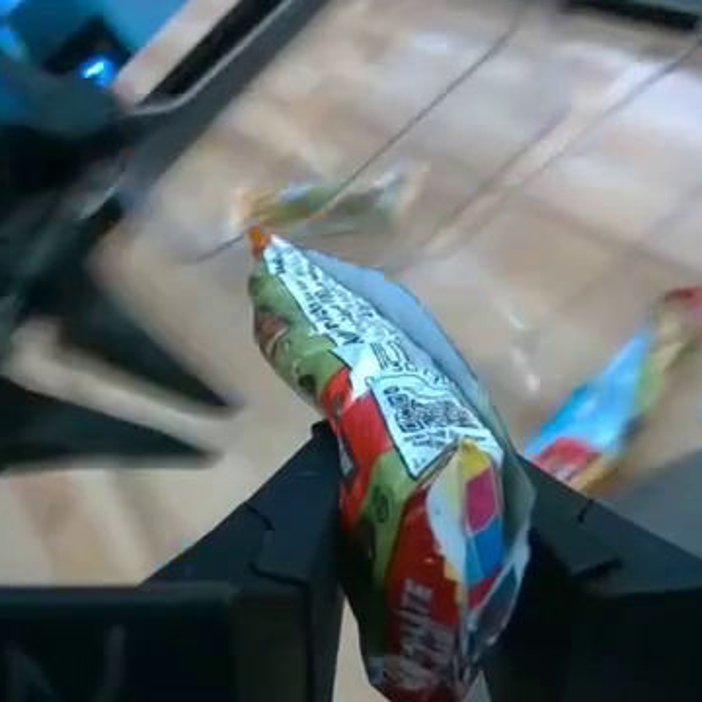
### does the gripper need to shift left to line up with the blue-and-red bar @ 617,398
no

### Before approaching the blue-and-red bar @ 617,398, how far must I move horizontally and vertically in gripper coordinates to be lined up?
right: 10.3 cm / down: 5.9 cm

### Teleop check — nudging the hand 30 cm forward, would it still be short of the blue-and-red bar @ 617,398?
no

